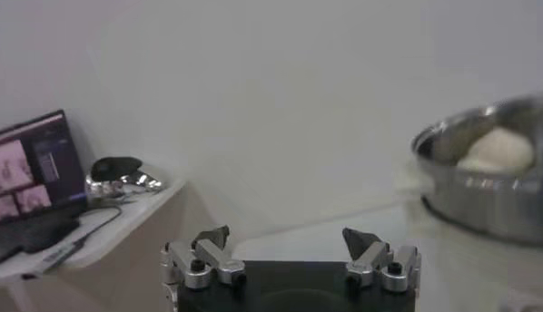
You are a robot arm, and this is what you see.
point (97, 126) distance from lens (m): 0.744
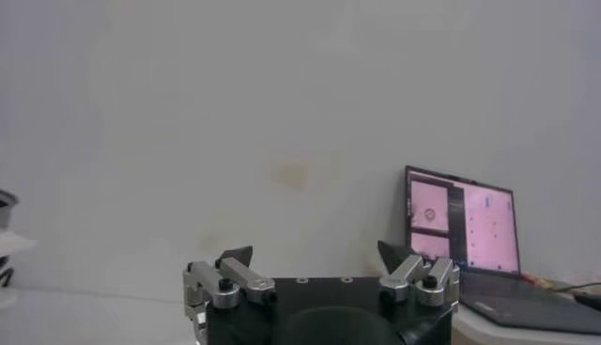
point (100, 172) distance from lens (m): 0.629
